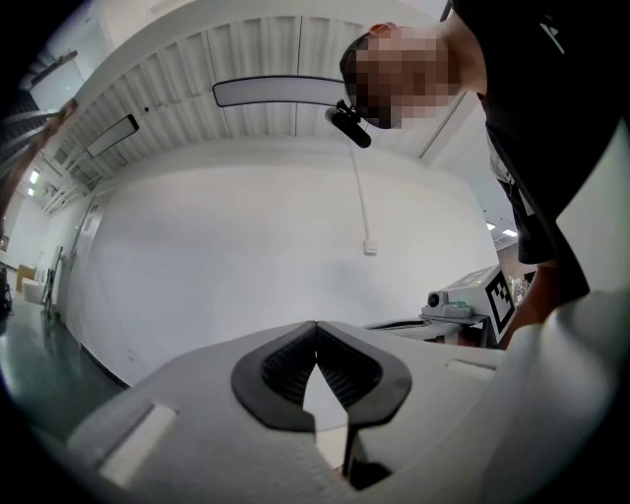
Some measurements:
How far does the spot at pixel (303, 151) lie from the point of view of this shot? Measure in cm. 130.0 centimetres
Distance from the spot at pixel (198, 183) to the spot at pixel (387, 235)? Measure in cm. 168.4 centimetres
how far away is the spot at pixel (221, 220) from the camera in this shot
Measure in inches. 38.4 inches
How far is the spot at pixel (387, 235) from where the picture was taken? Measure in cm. 104.0 centimetres
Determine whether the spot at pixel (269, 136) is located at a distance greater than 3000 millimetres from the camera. no
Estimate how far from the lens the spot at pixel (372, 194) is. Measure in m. 1.168 metres
